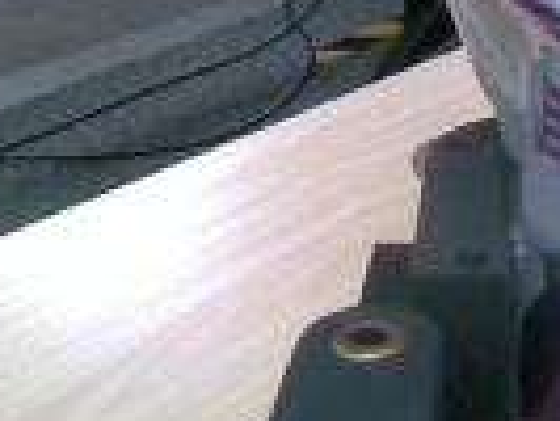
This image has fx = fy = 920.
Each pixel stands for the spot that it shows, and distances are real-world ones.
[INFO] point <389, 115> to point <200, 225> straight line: 13 cm
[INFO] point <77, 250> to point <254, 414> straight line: 12 cm
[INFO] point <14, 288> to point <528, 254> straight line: 36 cm
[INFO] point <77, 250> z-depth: 44 cm
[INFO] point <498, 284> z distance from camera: 7 cm
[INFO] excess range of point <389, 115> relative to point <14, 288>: 9 cm
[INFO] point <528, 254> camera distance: 9 cm
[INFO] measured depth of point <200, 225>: 45 cm
